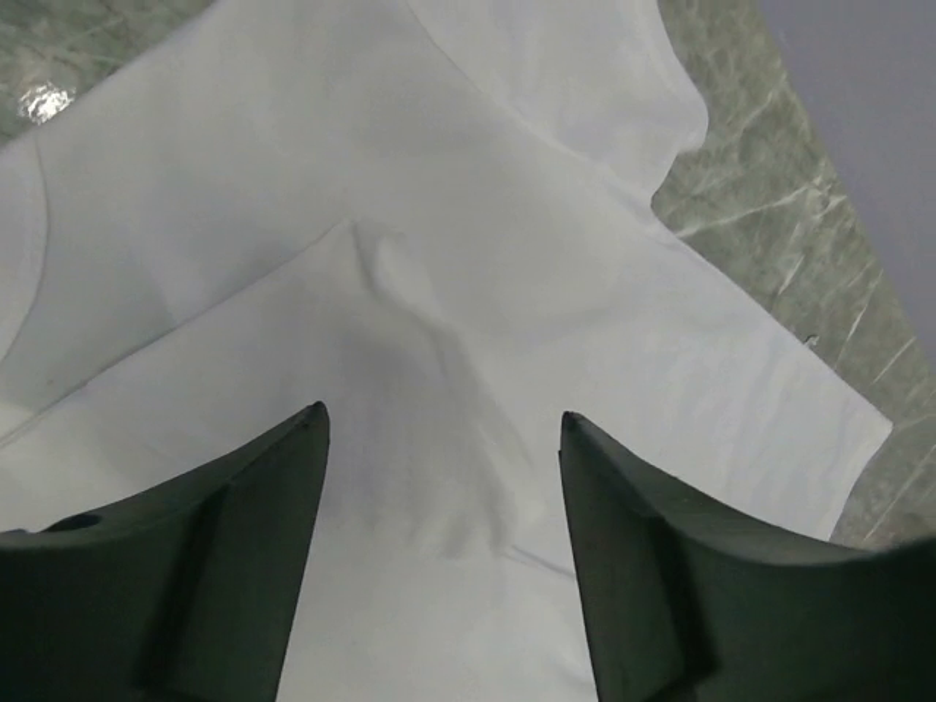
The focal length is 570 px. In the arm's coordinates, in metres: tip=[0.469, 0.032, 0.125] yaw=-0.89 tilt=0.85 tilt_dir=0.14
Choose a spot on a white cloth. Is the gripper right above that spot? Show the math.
White cloth: at (417, 182)
Where the gripper would land: (322, 355)
Gap right in the image ~ 0.042 m
Gap up in the image ~ 0.073 m
Image right, in the arm's axes = (cos(yaw), sin(yaw)) = (cos(-0.89), sin(-0.89)) = (0.629, -0.777)
Image up, in the arm's axes = (-sin(yaw), cos(yaw)) = (0.777, 0.629)
Move = gap right * image right + gap up * image up = 0.042 * (0.629, -0.777) + 0.073 * (0.777, 0.629) = (0.083, 0.013) m
Goal = tip + move = (0.469, 0.032) + (0.083, 0.013) = (0.552, 0.045) m
Distance to move = sqrt(0.083**2 + 0.013**2) = 0.084 m
Lined up (within 0.02 m)? 0.084 >= 0.02, so no
